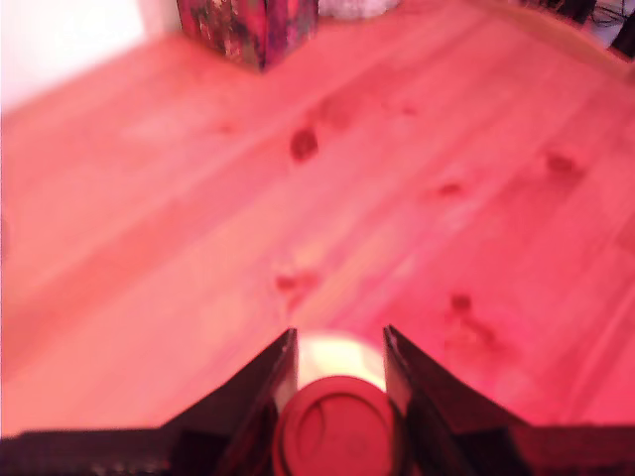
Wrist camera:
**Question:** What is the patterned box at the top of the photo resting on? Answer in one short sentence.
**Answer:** The patterned box is resting on the wooden surface.

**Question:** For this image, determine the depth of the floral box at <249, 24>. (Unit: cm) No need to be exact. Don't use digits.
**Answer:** forty-four centimetres

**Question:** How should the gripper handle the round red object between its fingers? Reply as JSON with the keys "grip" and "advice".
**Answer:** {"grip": "gentle but secure", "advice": "Keep both fingers evenly on its sides and move slowly so it does not slip."}

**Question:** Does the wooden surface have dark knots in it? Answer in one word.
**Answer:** Yes

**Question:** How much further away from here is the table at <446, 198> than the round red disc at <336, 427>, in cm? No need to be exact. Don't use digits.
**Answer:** thirty centimetres

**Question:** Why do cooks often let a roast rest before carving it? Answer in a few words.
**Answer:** To keep its juices in

